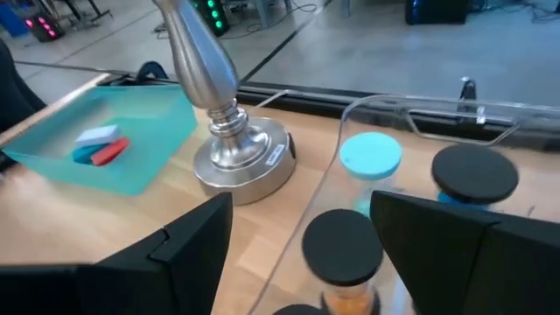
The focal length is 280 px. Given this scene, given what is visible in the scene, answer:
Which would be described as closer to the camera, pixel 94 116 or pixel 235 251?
pixel 235 251

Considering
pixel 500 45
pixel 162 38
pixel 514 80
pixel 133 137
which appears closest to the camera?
pixel 133 137

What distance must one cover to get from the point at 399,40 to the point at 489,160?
2.504 meters

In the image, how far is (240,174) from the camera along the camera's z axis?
1.064 feet

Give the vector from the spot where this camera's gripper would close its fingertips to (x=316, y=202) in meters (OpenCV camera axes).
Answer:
(0.031, 0.032, 0.205)

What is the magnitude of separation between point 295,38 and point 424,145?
2807mm

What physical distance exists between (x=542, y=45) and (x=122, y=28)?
200.53 inches

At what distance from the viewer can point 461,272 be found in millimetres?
62

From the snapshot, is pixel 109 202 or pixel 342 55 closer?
pixel 109 202

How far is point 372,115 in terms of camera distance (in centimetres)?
37.9

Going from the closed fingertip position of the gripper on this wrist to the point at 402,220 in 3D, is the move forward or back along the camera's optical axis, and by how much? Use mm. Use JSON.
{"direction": "back", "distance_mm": 25}

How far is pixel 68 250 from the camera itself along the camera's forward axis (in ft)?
1.145

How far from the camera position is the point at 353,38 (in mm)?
2563

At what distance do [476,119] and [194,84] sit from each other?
0.304 meters

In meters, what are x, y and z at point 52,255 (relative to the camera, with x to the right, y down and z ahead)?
(-0.280, 0.122, 0.349)

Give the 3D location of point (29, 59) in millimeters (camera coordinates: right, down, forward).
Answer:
(-3707, -1434, 4194)

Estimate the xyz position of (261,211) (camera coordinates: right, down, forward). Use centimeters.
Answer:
(-2.0, 6.2, 32.3)

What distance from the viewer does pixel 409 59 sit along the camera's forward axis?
208.2 centimetres

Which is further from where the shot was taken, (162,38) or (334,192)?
(162,38)

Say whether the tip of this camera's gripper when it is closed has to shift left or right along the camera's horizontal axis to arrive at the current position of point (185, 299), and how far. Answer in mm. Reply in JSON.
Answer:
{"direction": "left", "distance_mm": 32}

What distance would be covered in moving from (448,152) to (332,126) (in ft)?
0.708

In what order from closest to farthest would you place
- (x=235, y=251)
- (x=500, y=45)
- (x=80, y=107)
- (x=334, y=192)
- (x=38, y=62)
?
1. (x=235, y=251)
2. (x=334, y=192)
3. (x=80, y=107)
4. (x=500, y=45)
5. (x=38, y=62)

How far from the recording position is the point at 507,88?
5.304 ft

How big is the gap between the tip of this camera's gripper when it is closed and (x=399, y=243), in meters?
0.035

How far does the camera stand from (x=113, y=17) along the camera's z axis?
16.059ft

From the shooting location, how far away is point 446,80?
1.796m

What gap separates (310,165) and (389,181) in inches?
6.03
